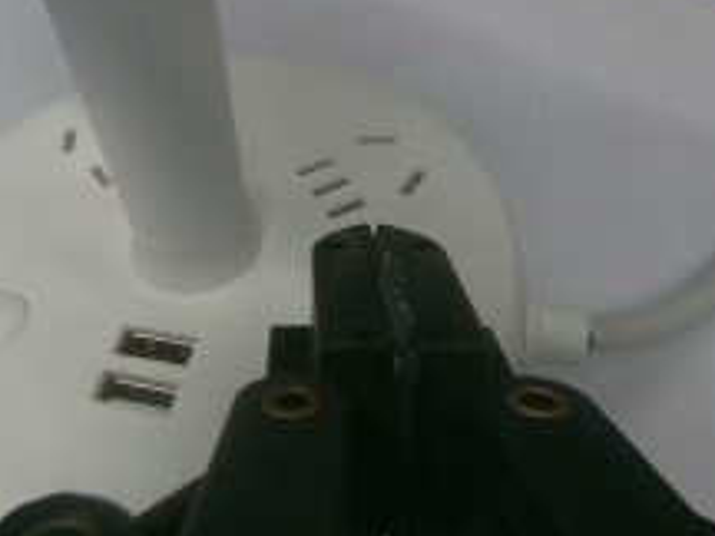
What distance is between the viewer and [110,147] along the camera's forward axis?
0.104 metres

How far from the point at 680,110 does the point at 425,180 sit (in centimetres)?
9.5

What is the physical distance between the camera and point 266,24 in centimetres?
22.3

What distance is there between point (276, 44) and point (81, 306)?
122 millimetres

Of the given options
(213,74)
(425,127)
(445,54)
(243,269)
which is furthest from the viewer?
(445,54)

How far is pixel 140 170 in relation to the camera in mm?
106

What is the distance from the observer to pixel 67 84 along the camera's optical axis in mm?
207

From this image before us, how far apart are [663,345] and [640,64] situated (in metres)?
0.094

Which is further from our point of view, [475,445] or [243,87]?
[243,87]

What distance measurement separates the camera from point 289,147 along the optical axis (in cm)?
14.7

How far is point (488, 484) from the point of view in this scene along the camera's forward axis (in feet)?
0.226

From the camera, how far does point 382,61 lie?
0.695 feet

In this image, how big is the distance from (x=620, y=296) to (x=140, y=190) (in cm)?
10.6

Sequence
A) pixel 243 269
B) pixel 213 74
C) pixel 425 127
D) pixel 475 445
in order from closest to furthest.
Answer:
pixel 475 445 < pixel 213 74 < pixel 243 269 < pixel 425 127

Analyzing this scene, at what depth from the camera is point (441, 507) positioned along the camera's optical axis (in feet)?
0.248

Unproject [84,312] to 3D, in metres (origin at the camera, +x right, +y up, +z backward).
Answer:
(-0.048, -0.008, -0.123)

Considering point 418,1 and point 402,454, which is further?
point 418,1

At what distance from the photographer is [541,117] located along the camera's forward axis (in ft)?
0.646

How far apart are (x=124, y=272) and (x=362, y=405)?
0.228 ft

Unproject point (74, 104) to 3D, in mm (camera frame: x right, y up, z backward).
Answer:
(-64, 37, -156)

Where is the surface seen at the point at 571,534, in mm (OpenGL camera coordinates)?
(15, -20, -54)

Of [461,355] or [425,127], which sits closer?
[461,355]

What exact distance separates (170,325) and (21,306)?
0.028 metres
